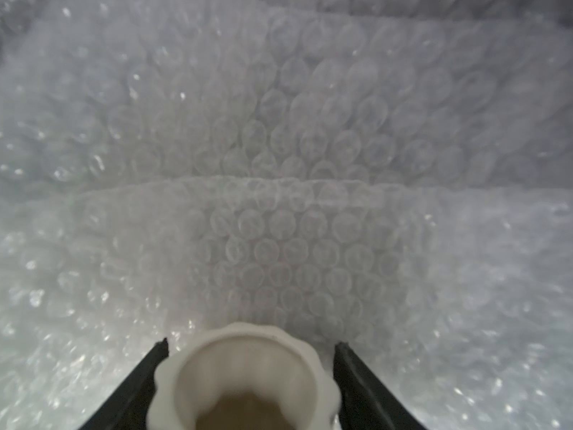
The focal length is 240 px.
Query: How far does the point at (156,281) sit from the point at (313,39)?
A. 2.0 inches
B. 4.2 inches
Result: B
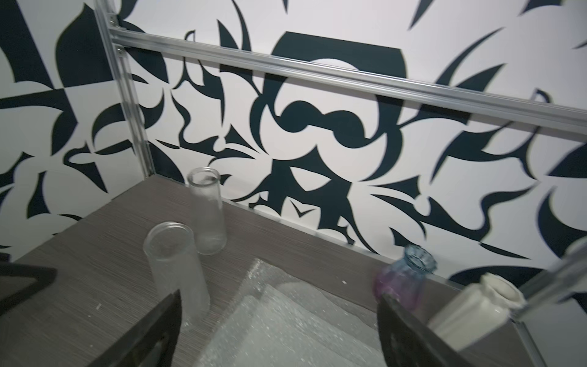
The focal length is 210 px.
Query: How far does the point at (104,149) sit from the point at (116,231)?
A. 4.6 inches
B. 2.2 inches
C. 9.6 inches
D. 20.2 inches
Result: C
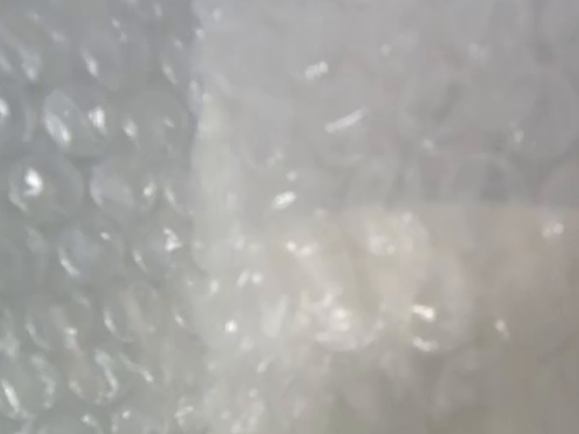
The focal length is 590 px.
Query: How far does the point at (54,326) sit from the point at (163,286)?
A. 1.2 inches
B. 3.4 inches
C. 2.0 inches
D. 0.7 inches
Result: D
